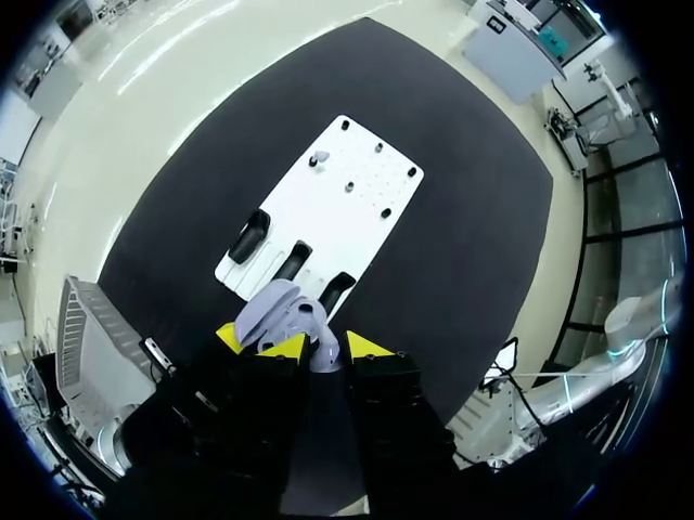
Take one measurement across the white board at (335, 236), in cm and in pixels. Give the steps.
True size ≈ 15.9 cm
Edge pixels: (273, 189), (370, 262)
Size in the image = √((370 − 273)² + (262 − 189)²) = 121 px
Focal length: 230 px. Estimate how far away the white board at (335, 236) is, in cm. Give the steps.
Distance from the camera = focal length × true size ÷ size in the image = 230 × 15.9 ÷ 121 = 30.2 cm
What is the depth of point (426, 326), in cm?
30.4
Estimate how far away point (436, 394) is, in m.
0.30
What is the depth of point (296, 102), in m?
0.31
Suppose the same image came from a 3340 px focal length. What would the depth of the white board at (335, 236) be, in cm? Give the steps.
Distance from the camera = focal length × true size ÷ size in the image = 3340 × 15.9 ÷ 121 = 438.9 cm
